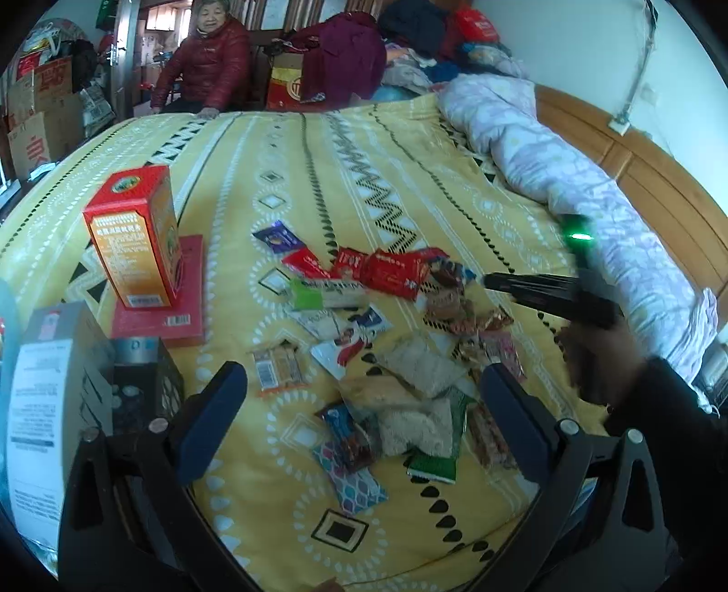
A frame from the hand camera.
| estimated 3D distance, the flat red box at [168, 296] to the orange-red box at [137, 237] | 8.3cm |
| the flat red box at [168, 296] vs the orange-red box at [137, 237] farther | the flat red box |
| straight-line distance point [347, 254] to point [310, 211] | 12.6cm |
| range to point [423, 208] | 57.3cm |
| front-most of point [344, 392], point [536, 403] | point [536, 403] |
